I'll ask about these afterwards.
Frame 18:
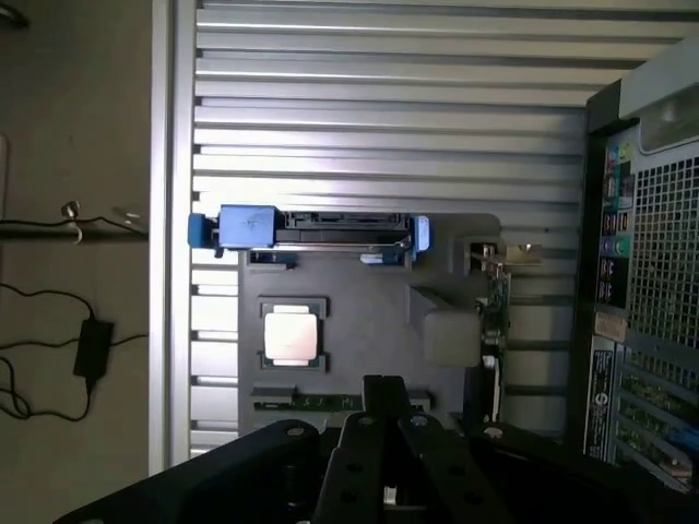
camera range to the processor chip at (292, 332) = 34.6 cm
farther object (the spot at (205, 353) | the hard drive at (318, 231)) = the spot at (205, 353)
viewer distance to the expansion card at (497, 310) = 28.8 cm
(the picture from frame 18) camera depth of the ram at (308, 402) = 35.4 cm
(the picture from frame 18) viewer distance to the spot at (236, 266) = 36.8 cm
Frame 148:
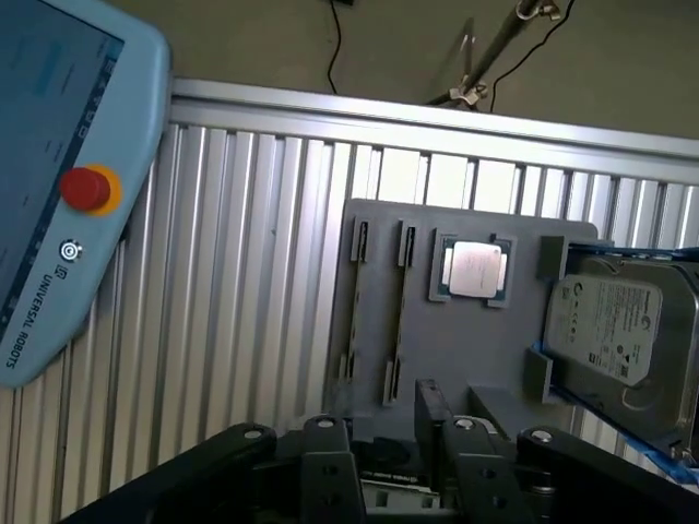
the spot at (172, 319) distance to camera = 35.9 cm
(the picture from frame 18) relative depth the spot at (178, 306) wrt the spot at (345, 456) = 27.9 cm
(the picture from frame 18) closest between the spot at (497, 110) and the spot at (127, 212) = the spot at (497, 110)
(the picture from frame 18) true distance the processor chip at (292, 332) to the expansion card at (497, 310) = 15.8 cm
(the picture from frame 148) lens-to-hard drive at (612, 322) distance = 26.5 cm
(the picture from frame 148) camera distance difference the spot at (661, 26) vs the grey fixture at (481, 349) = 83.4 cm
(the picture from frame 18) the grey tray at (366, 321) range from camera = 35.8 cm
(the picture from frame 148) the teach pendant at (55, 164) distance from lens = 31.3 cm
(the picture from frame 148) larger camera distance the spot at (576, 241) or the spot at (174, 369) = the spot at (174, 369)
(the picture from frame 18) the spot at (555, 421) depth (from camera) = 36.8 cm
